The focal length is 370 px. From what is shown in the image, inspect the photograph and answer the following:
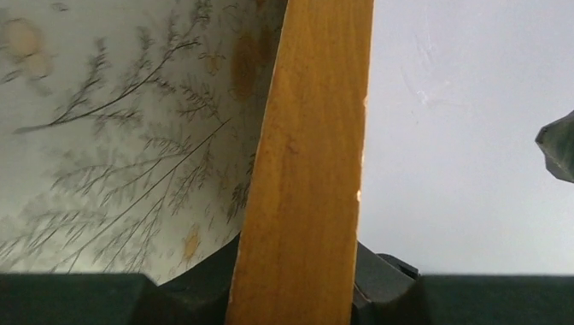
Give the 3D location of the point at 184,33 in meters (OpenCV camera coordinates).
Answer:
(-0.048, -0.060, 0.175)

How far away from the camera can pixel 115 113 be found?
0.139 metres

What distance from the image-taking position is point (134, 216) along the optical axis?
158 millimetres

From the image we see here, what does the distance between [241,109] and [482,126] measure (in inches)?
21.19

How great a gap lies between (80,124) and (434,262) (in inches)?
31.51

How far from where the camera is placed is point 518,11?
0.545m

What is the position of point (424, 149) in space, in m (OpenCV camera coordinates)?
(0.260, -0.025, 0.685)

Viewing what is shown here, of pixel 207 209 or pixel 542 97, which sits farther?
pixel 542 97

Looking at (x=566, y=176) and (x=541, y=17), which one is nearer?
(x=566, y=176)

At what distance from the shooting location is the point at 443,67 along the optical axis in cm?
61.0

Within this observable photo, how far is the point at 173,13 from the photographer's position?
0.541ft

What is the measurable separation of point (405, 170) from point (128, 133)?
64.1 cm

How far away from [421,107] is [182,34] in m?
0.561

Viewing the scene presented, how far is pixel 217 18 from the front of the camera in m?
0.202

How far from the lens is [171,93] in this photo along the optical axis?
171 mm

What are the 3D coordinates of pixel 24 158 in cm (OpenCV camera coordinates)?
(-7.5, -0.1, 10.7)

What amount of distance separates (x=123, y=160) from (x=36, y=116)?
0.040 meters

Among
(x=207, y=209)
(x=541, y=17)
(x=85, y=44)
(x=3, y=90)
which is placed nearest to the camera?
(x=3, y=90)

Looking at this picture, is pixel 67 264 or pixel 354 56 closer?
pixel 354 56

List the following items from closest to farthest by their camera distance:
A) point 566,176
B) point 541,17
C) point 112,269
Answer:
point 112,269
point 566,176
point 541,17

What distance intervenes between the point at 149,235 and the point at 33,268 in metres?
0.057

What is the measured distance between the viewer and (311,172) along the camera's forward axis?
0.227 feet

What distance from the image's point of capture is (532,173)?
639 millimetres
